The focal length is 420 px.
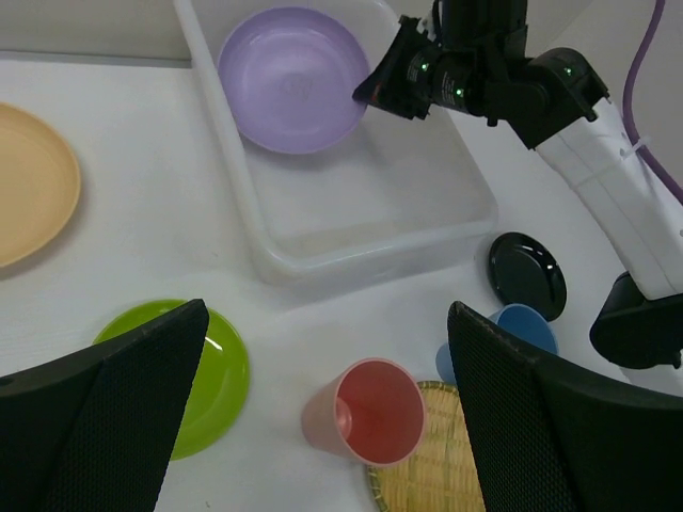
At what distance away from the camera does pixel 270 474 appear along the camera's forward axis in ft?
1.35

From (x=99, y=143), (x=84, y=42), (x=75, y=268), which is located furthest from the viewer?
(x=84, y=42)

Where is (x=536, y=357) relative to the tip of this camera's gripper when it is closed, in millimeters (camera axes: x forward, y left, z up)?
(-57, -49, -5)

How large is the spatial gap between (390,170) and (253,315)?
0.31m

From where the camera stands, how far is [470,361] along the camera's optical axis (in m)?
0.12

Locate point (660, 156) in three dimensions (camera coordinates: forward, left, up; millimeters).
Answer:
(729, -561, 183)

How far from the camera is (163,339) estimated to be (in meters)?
0.11

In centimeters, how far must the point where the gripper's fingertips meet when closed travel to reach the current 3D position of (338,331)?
36.0

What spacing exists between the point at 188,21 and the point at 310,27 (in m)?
0.17

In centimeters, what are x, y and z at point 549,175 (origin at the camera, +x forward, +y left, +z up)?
(80.9, -40.3, 16.4)

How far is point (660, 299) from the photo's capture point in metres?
0.36

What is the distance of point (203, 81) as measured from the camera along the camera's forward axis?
43.1cm

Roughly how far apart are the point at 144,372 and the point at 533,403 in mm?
88

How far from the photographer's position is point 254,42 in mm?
538

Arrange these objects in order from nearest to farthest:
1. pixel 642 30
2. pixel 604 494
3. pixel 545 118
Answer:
pixel 604 494
pixel 545 118
pixel 642 30

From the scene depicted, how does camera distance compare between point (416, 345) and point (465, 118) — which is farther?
point (465, 118)

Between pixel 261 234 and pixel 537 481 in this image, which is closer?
pixel 537 481

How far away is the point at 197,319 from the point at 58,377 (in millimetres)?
61

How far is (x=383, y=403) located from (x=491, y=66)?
12.79 inches

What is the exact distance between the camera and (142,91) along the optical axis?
533 millimetres

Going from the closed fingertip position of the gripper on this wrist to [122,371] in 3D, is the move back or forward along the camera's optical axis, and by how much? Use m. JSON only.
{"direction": "back", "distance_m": 0.057}

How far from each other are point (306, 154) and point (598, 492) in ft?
1.86

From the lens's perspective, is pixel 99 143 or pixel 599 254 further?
pixel 599 254

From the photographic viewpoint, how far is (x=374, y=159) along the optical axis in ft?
2.10

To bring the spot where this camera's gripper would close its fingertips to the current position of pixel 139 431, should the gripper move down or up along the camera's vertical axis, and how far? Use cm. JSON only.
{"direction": "down", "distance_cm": 2.5}

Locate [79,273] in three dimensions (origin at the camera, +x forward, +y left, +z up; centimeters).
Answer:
(41.7, 26.3, -1.4)

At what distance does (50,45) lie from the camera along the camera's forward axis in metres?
0.51
